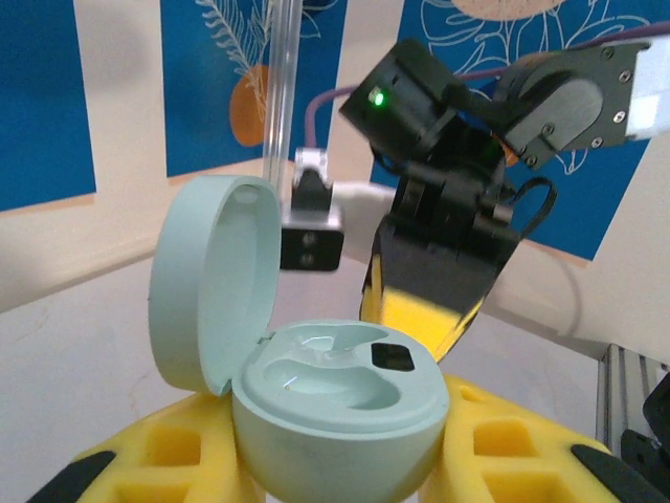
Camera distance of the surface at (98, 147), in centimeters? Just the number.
59.6
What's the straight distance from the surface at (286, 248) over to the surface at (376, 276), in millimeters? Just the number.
66
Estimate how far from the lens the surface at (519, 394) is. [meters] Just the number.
0.542
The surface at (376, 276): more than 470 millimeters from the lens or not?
No
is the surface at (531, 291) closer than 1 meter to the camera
Yes
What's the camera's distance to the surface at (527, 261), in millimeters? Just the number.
715
